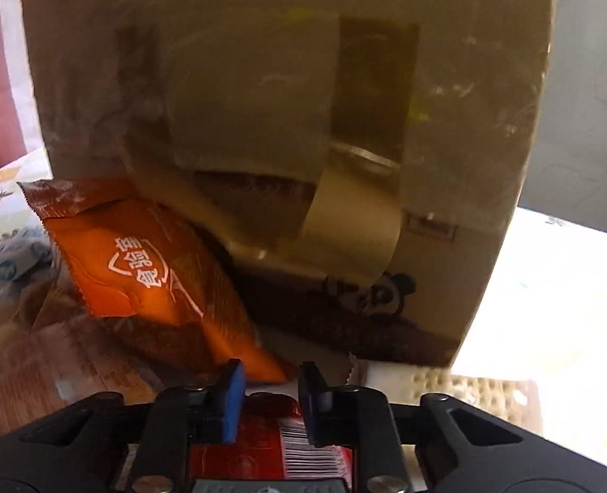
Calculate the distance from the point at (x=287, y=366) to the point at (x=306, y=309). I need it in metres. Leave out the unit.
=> 0.032
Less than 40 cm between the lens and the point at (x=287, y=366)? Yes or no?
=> Yes
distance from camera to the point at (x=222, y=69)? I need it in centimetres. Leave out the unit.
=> 15.0
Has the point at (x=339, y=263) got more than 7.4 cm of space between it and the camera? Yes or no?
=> Yes
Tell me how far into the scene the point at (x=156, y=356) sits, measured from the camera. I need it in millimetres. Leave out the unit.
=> 164
